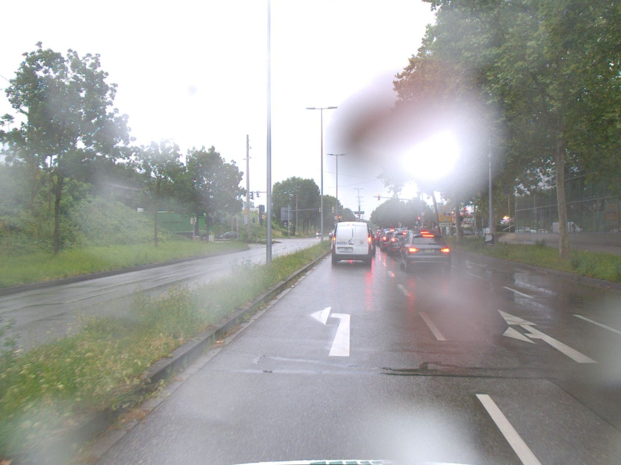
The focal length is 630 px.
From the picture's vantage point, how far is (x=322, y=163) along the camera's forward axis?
155 feet

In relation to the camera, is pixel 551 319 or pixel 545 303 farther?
pixel 545 303

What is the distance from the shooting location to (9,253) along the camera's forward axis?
29.4 metres

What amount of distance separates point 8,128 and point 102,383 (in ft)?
87.2

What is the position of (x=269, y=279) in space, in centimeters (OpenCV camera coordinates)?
(-93, 102, 1419)

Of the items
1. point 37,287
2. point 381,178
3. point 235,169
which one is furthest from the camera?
point 381,178

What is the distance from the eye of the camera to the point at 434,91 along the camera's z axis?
28.5 metres

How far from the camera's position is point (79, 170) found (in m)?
28.0

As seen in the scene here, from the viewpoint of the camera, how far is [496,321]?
10547 millimetres

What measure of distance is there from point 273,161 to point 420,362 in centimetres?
1331

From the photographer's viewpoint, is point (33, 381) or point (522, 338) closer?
point (33, 381)

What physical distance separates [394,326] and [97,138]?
22.0m

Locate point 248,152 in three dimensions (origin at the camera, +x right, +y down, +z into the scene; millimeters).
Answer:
(-7872, -9667, 79448)

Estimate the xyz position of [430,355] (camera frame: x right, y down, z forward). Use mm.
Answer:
(1454, 1420, 7584)

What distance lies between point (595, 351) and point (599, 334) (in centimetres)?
135

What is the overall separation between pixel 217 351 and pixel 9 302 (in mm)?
12835

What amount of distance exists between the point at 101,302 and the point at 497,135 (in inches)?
1154

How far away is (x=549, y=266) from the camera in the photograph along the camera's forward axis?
23.6m

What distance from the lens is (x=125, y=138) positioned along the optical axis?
97.0ft

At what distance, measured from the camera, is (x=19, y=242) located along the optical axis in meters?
32.2

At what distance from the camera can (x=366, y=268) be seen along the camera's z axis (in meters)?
26.5

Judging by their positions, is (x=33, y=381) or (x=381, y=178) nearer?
(x=33, y=381)

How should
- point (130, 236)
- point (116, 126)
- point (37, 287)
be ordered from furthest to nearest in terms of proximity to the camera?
point (130, 236) > point (116, 126) > point (37, 287)
